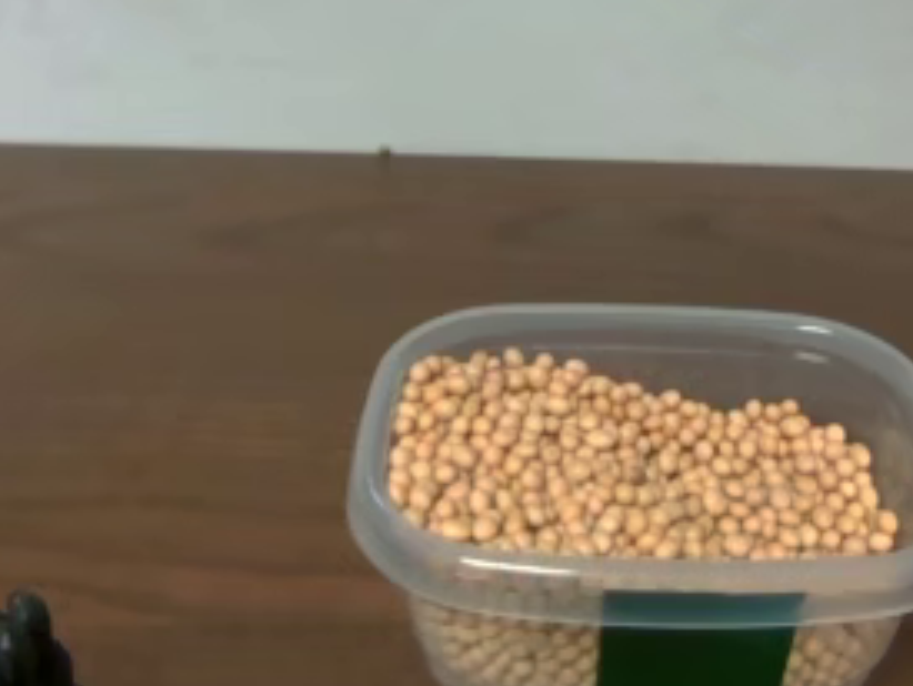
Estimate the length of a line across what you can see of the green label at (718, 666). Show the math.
True size ≈ 4.5 cm
Endpoints: (602, 655), (781, 672)
Size in pixels = √((781 − 602)² + (672 − 655)²) = 180 px
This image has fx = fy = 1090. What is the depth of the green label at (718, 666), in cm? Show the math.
Distance = focal length × true size / size in pixels = 1090 × 4.5 / 180 = 27.2 cm
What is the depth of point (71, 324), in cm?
44.4
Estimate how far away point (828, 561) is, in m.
0.246
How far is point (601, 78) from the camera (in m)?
0.595
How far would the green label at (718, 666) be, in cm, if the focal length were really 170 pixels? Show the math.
Distance = focal length × true size / size in pixels = 170 × 4.5 / 180 = 4.2 cm
